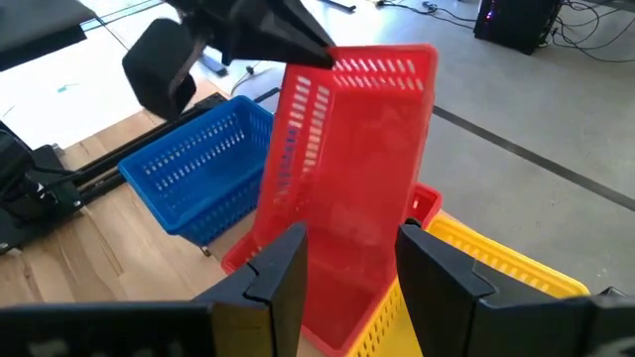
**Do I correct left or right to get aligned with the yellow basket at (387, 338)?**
My answer: right.

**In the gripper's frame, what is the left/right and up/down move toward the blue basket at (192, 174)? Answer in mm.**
Shift 167 millimetres to the left and 73 millimetres down.

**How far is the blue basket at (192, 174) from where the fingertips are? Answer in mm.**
Around 323 millimetres to the blue basket at (192, 174).

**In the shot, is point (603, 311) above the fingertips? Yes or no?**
No.

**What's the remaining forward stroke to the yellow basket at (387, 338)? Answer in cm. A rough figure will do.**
20 centimetres from the fingertips.

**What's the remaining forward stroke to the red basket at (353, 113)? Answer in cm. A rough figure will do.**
Estimated 23 centimetres.

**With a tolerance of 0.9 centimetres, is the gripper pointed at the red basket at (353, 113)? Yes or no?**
no

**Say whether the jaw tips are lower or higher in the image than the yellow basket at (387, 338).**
In the image, the jaw tips appear higher than the yellow basket at (387, 338).

